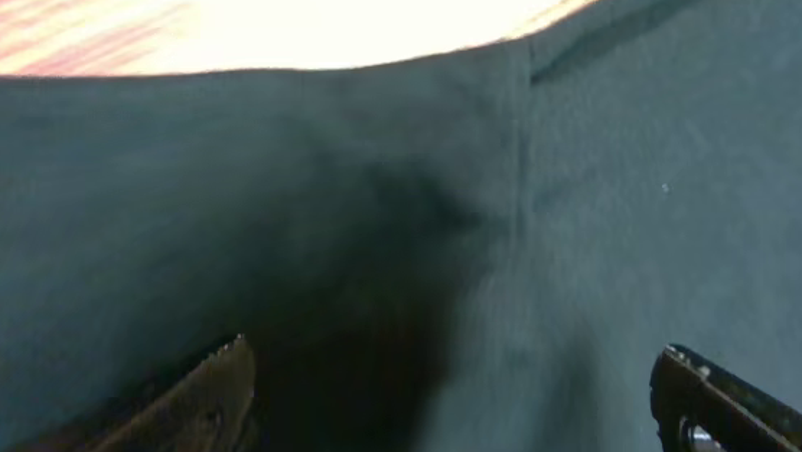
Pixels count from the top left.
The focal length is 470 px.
The garment at x=475, y=218 is located 4.2 centimeters from the end effector's fingertips.
